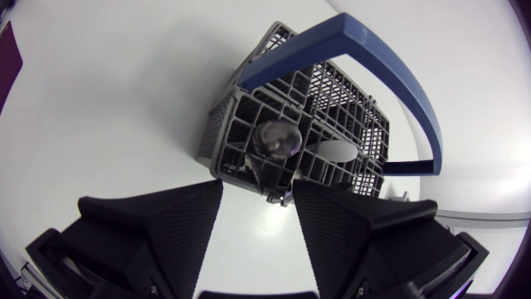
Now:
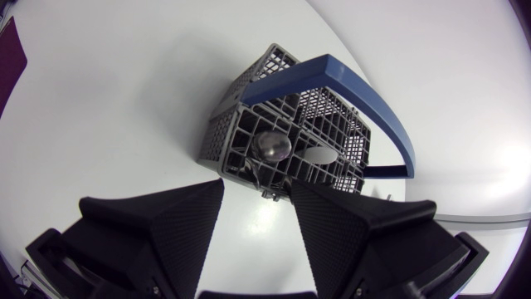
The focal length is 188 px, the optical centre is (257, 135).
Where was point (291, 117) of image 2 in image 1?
[301, 104]
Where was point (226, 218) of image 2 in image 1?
[230, 221]
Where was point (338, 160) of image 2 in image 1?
[356, 156]
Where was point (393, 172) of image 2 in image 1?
[416, 168]
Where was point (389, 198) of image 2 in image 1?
[406, 195]
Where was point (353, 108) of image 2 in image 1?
[370, 95]
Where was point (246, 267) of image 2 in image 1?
[254, 274]
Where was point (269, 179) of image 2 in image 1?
[275, 180]
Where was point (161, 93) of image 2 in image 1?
[156, 86]
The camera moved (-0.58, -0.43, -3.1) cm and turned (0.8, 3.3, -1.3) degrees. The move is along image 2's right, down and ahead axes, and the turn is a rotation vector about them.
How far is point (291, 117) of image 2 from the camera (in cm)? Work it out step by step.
Same point in image 1: (301, 104)
Lens distortion: small
Corrected for the turn = (301, 104) rotated by (-0.8, -3.3, 1.3) degrees = (290, 108)
Shift in y = 108 - 117 = -9 px, too small to triangulate
Estimated depth ~ 18.3 cm
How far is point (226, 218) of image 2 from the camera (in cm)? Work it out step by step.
Same point in image 1: (230, 221)
Lens distortion: too large to triangulate
Estimated depth ~ 26.7 cm
